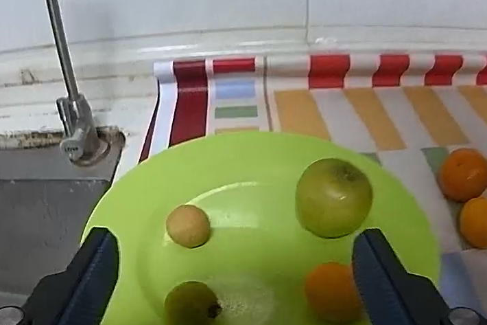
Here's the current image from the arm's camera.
Which direction, left or right, would you tug the orange at 331,292 to get it nearer the middle of the image?
A) right
B) left
B) left
Which way would a fan aimed from the small tan fruit at 188,225 at the orange at 331,292 push the air, right or left as seen by the camera?
A) left
B) right
B) right
To drag a selection box from the center of the small green fruit at 193,306 to the center of the green apple in top-origin pixel coordinates, would the y displacement be positive or negative?
A) positive
B) negative
B) negative
In the image, which direction should the small tan fruit at 188,225 be nudged to increase its distance from the green apple, right or left?
A) right
B) left
B) left
